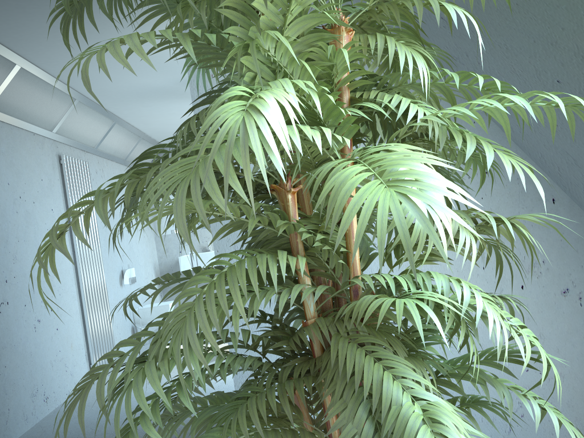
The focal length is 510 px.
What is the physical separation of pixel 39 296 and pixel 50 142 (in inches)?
24.6

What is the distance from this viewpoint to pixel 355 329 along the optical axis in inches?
34.1

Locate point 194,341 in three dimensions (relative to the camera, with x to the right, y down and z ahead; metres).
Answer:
(-0.14, 0.18, 0.75)

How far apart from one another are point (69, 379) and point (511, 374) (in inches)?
69.8

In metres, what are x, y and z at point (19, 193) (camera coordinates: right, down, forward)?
(-1.11, -0.10, 2.05)

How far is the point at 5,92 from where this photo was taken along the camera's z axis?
6.74 feet

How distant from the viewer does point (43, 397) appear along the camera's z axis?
2045 millimetres

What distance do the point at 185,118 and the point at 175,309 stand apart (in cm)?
138

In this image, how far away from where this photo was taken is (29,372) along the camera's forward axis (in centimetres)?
205

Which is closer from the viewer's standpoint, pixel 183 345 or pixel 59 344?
pixel 183 345

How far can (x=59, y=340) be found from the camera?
2.05 meters

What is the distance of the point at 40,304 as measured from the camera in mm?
2048

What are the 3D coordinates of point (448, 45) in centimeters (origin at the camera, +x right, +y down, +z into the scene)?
(57, -64, 185)

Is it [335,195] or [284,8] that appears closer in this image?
[335,195]

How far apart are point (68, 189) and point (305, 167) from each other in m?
1.43

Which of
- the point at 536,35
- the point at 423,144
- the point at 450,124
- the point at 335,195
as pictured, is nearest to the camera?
the point at 335,195

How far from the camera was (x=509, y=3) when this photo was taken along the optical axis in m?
0.95

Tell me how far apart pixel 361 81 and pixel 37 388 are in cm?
187

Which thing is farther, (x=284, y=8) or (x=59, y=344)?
(x=59, y=344)

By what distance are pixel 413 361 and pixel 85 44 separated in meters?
1.86

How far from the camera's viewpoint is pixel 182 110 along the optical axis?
2058 millimetres

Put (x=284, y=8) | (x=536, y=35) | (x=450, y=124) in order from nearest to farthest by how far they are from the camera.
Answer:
(x=284, y=8), (x=450, y=124), (x=536, y=35)

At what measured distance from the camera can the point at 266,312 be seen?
204 centimetres
